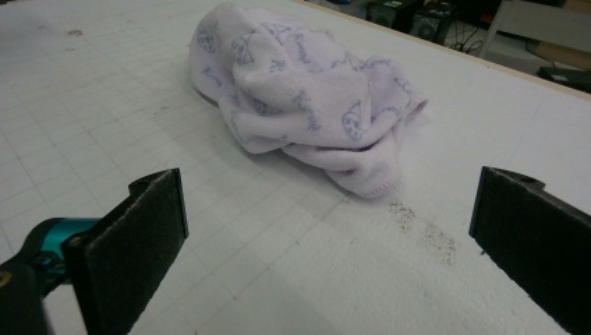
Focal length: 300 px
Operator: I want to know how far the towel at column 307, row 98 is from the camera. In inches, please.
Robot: roughly 7.7 inches
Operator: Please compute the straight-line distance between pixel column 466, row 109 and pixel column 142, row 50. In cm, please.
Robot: roughly 37.0 centimetres
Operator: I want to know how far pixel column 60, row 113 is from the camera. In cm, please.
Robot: roughly 26.4 centimetres
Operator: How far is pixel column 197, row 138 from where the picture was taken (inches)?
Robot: roughly 9.7 inches
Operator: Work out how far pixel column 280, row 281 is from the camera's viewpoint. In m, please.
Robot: roughly 0.164 metres
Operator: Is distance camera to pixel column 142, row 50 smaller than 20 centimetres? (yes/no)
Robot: no
